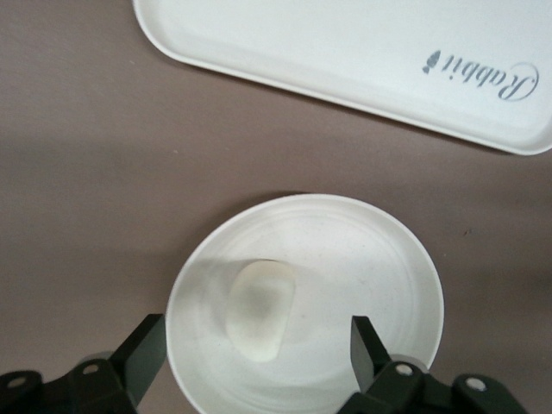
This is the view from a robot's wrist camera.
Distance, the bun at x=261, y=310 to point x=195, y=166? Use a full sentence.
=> The segment joining the bun at x=261, y=310 and point x=195, y=166 has a length of 11.1 cm.
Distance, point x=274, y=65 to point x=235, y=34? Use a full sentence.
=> The segment joining point x=274, y=65 and point x=235, y=34 has a length of 3.0 cm.
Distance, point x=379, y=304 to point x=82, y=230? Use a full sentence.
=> The segment joining point x=379, y=304 and point x=82, y=230 has a length of 22.1 cm.
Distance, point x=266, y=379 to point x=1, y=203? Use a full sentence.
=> The segment joining point x=266, y=379 and point x=1, y=203 has a length of 22.4 cm.
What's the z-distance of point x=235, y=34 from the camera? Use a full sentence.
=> The range from the camera to point x=235, y=34 is 20.7 cm.
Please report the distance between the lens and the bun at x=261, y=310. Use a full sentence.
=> The camera is separated from the bun at x=261, y=310 by 23.9 cm.
